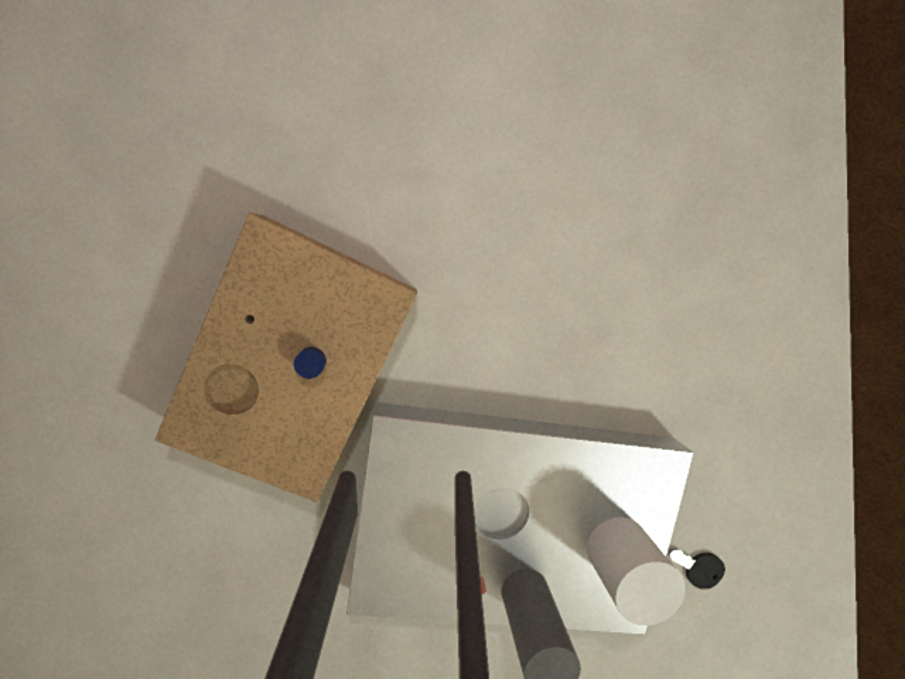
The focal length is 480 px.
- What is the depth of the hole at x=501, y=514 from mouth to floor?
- approximately 0.004 m
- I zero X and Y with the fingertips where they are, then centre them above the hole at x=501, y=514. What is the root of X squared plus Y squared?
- approximately 0.106 m
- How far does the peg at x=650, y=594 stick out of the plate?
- approximately 0.042 m
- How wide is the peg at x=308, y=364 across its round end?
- approximately 0.015 m
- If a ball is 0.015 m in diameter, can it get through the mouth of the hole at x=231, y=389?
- yep
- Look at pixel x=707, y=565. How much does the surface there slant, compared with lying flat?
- approximately 0°
